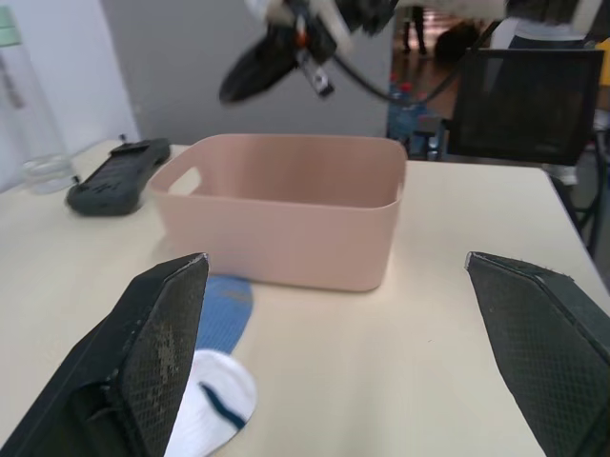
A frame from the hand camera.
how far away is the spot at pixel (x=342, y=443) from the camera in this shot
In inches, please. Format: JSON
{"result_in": 9.3}

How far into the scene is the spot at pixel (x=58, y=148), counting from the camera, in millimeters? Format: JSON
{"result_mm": 585}

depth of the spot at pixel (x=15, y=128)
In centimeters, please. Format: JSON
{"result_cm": 53.7}

